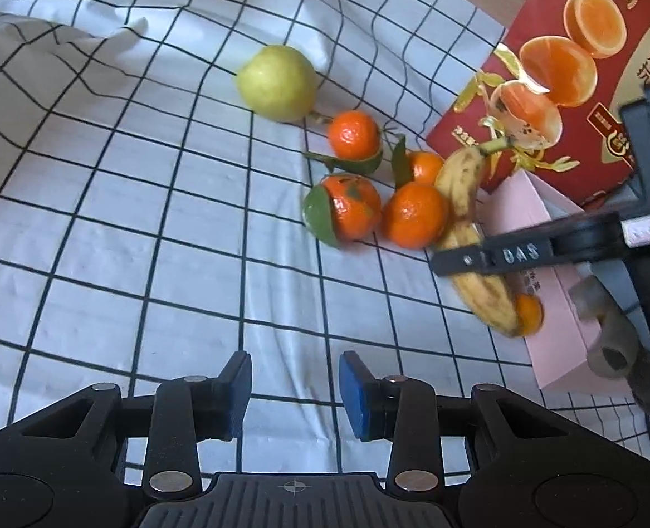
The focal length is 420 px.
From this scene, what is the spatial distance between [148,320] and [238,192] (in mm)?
108

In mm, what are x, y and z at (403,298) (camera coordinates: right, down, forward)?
(51, 22, 266)

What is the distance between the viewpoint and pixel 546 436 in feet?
0.24

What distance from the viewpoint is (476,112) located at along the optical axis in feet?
1.31

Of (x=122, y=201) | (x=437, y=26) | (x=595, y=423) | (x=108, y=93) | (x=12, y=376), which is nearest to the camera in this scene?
(x=12, y=376)

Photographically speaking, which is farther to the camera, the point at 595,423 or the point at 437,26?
the point at 437,26

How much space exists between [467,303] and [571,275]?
0.10 metres

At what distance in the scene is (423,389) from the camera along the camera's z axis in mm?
94

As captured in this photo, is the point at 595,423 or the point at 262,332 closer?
the point at 262,332

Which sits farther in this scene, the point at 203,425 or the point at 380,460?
the point at 380,460

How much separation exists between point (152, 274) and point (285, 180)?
4.94 inches

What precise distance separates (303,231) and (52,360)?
6.48 inches

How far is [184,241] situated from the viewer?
0.21 m

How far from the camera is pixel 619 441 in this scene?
0.998 ft

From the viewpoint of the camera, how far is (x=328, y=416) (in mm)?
189

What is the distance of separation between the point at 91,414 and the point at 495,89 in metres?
0.43

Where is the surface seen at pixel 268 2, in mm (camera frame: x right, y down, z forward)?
(-45, -228, 311)

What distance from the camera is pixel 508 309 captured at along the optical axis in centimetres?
28.0

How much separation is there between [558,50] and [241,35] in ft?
0.99

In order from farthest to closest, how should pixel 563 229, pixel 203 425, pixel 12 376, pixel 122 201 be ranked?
pixel 122 201 → pixel 563 229 → pixel 12 376 → pixel 203 425

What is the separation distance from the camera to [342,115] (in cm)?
31.1

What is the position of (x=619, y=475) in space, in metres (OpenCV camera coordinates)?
(0.054, 0.038, 0.054)

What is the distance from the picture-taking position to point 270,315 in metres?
0.21
